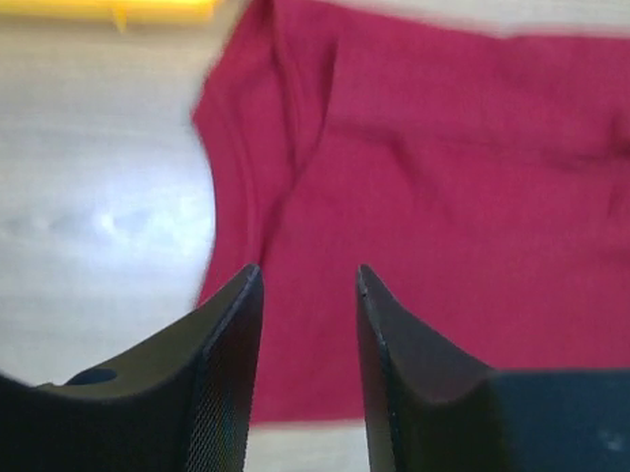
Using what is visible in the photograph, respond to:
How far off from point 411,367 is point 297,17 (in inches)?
10.90

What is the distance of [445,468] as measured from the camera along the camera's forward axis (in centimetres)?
4.9

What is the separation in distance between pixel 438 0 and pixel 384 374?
0.303m

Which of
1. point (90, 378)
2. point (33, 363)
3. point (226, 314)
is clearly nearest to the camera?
point (90, 378)

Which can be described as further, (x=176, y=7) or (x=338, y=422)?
(x=338, y=422)

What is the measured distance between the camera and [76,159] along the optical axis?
0.305 m

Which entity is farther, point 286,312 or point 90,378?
point 286,312

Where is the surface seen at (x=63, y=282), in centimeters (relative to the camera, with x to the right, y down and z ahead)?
(-14.1, 2.6, 30.3)

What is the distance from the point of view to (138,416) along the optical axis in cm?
5.5

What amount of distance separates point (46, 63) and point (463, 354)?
30.5 cm

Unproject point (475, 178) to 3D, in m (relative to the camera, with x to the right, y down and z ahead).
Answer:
(0.096, -0.034, 0.316)

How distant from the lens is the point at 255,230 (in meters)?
0.307

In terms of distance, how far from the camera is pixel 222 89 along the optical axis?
30.6 cm

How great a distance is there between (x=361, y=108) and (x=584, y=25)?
16.0 cm

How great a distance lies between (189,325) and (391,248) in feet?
0.737

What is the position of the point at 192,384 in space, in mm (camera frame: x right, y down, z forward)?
(-17, 21, 76)

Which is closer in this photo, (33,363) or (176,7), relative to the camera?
(176,7)

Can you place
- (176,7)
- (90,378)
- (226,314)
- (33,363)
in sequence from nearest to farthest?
(90,378) < (226,314) < (176,7) < (33,363)

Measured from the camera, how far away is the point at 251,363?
0.124 metres

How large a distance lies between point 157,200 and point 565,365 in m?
0.262

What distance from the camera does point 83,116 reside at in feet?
1.001

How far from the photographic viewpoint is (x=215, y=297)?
0.120 meters

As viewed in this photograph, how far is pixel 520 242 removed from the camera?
318 millimetres
